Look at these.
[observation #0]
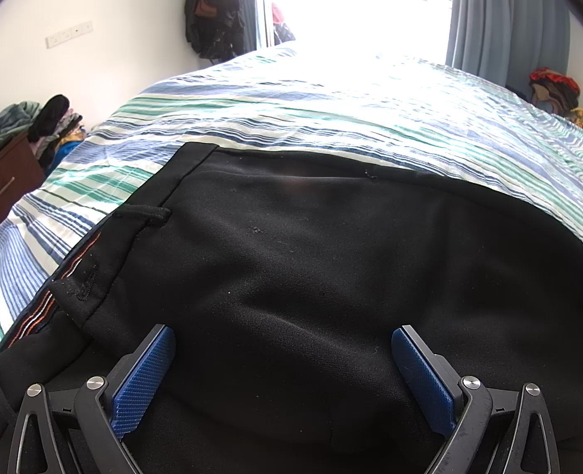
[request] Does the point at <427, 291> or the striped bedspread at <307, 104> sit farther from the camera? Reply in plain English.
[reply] Looks like the striped bedspread at <307, 104>.
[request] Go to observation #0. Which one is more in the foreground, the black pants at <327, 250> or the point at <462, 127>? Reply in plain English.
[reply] The black pants at <327, 250> is closer to the camera.
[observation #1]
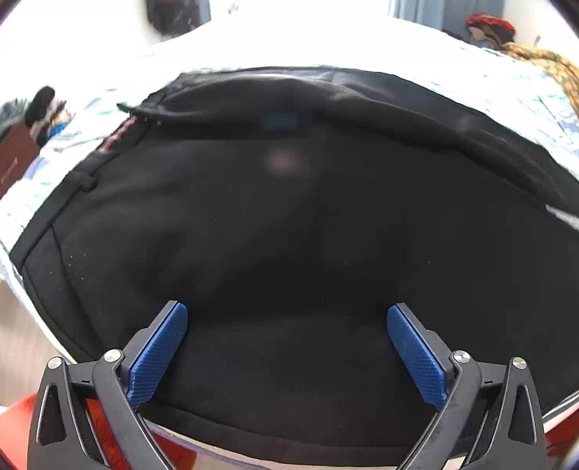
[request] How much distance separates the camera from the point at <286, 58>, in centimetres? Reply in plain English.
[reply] 30.8 cm, roughly.
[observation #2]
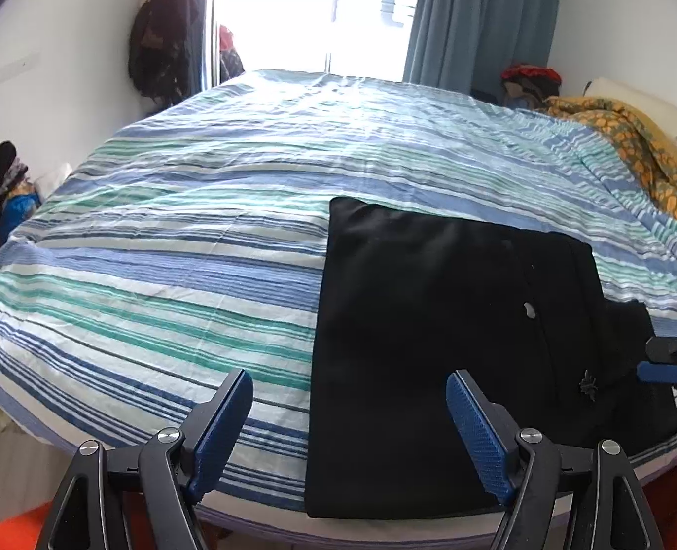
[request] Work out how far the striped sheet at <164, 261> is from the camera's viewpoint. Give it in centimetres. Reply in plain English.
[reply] The camera is 26.0 cm from the striped sheet at <164, 261>.
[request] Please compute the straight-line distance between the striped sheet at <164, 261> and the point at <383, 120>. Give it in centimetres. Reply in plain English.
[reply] Best guess: 66.7 cm.
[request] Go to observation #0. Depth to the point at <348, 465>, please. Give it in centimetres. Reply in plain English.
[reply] Approximately 7.0 cm.
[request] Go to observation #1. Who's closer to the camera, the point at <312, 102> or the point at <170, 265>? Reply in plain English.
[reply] Going with the point at <170, 265>.
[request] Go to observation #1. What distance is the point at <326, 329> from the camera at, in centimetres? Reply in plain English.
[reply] Roughly 10.2 cm.
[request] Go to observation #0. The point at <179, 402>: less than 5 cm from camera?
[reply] No.
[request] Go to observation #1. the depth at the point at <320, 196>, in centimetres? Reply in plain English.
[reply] Close to 13.9 cm.
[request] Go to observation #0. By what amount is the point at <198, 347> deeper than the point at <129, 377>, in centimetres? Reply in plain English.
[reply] The point at <198, 347> is farther by 3.3 cm.
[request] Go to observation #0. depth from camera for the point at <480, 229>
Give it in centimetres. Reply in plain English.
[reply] 14.4 cm from the camera.
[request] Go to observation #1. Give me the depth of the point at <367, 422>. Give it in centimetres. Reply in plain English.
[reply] Roughly 7.6 cm.
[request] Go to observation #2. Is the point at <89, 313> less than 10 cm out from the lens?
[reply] No.
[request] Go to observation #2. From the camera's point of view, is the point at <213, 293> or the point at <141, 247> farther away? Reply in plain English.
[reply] It would be the point at <141, 247>.
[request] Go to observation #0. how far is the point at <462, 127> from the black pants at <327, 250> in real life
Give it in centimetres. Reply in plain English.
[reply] Straight line: 33.2 cm.
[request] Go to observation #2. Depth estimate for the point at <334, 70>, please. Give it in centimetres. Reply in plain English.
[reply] Estimated at 226.4 cm.
